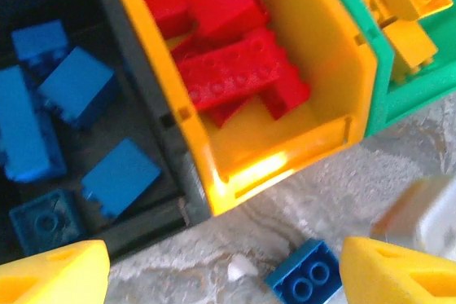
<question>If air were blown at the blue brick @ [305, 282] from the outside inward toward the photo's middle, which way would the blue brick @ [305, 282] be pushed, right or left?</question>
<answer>Left.</answer>
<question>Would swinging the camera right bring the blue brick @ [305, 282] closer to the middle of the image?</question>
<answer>Yes.</answer>
